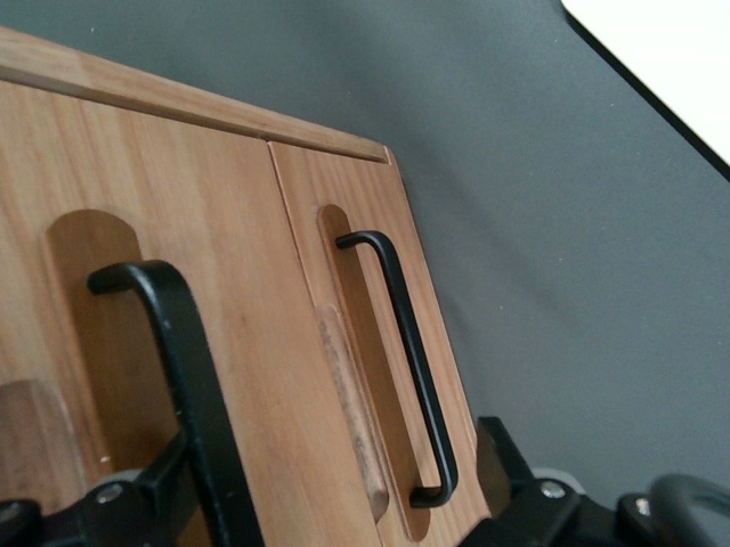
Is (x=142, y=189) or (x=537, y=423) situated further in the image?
(x=537, y=423)

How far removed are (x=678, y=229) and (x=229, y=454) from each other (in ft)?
1.004

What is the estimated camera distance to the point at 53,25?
546mm

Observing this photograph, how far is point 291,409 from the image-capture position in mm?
196

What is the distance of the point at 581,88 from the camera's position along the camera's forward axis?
0.303 meters

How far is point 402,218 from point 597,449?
9.12 inches

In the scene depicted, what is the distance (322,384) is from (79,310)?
0.116m

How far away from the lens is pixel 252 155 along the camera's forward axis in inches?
8.73

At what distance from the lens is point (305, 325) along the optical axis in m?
0.221

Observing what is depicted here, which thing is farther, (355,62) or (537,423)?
(355,62)

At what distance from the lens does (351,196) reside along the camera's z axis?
0.297m

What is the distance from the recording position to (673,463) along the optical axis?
12.10 inches

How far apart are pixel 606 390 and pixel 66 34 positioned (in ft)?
2.322

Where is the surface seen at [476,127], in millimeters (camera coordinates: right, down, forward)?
(82, -114, 340)

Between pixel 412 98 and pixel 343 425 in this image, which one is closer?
pixel 343 425

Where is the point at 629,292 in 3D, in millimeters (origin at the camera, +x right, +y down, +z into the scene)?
(182, 13, 307)

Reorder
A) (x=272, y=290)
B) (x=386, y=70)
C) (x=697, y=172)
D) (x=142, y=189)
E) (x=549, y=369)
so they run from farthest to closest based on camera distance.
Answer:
(x=386, y=70) > (x=549, y=369) > (x=697, y=172) > (x=272, y=290) > (x=142, y=189)

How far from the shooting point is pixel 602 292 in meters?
0.314

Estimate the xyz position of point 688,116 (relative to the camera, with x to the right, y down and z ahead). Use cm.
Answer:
(20.2, -10.0, 27.7)

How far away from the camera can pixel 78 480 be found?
0.397ft

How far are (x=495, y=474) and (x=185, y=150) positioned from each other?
0.170 metres

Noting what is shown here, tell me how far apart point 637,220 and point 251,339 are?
26.6 centimetres

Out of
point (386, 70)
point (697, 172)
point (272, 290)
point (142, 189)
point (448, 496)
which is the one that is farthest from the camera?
point (386, 70)
